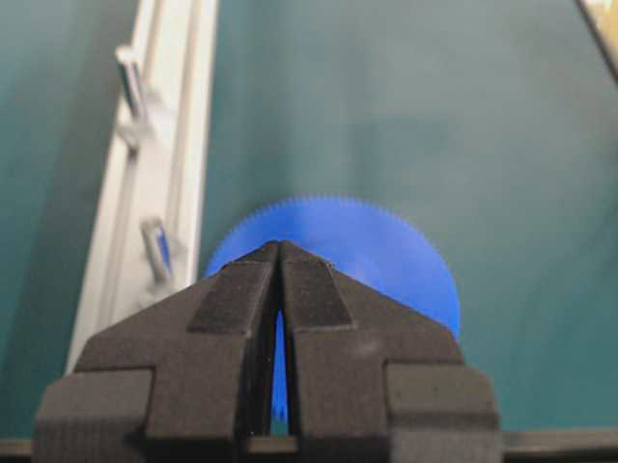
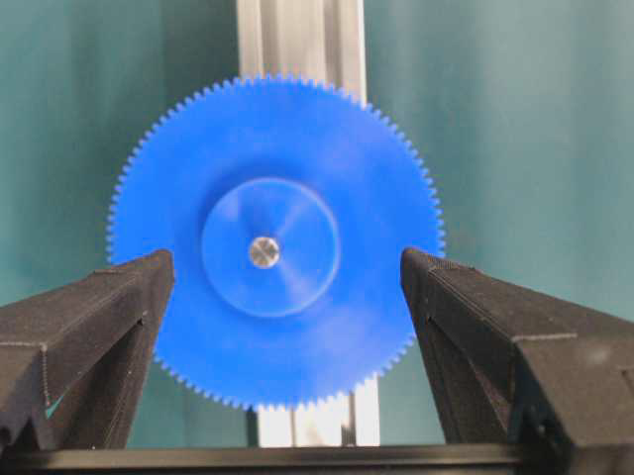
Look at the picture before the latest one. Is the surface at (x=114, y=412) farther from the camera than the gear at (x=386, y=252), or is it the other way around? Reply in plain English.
Ranking the surface at (x=114, y=412) and the gear at (x=386, y=252) by depth, the farther comes out as the gear at (x=386, y=252).

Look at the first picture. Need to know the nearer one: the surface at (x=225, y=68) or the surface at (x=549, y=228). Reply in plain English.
Looking at the surface at (x=225, y=68) and the surface at (x=549, y=228), what sits nearer the lens is the surface at (x=549, y=228).

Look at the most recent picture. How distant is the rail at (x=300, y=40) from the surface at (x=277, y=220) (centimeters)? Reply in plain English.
Straight-line distance, the surface at (x=277, y=220) to the rail at (x=300, y=40): 9.3 cm.

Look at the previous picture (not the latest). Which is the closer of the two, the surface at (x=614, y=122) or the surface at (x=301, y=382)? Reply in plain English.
Comparing how far the surface at (x=614, y=122) and the surface at (x=301, y=382) are from the camera, the nearer is the surface at (x=301, y=382).

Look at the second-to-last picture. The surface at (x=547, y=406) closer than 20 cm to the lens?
no

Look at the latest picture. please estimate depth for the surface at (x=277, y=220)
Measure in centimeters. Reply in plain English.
The surface at (x=277, y=220) lies at roughly 27.7 cm from the camera.

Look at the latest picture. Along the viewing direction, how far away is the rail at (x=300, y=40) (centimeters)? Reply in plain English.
In camera coordinates, the rail at (x=300, y=40) has a depth of 30.5 cm.

